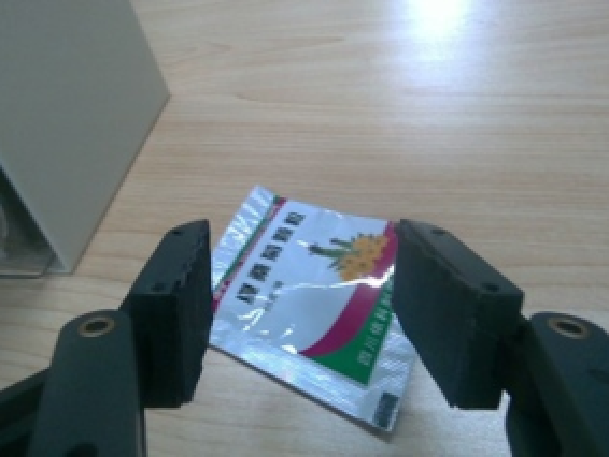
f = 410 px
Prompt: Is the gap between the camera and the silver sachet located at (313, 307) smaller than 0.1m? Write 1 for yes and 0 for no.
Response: 0

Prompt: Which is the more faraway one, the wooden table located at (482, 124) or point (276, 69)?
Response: Point (276, 69)

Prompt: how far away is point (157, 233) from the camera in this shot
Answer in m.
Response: 0.181m

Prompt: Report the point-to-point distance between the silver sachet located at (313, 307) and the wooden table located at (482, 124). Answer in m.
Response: 0.118m

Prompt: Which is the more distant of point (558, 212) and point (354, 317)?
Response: Point (558, 212)

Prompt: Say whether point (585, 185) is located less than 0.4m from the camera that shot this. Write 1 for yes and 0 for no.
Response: 1

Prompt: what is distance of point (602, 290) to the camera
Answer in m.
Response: 0.148m

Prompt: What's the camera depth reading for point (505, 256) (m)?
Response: 0.157m

